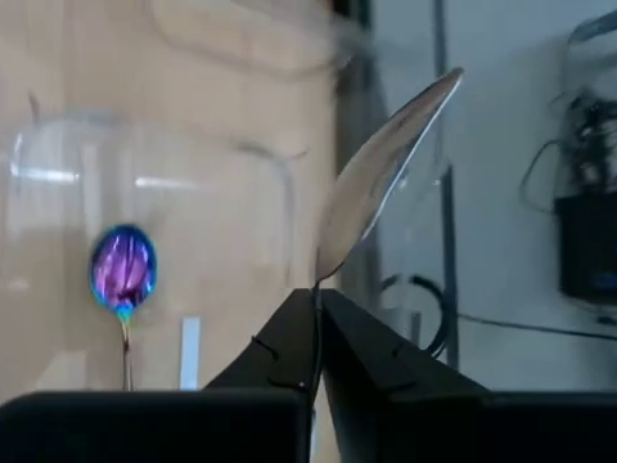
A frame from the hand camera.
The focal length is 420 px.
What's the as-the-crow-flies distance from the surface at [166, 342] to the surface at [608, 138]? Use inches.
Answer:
106.1 in
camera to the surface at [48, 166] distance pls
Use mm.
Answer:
181 mm
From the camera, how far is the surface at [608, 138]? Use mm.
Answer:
2286 mm
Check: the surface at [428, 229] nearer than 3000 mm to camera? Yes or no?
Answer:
yes
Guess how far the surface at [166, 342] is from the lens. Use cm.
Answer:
20.6 cm
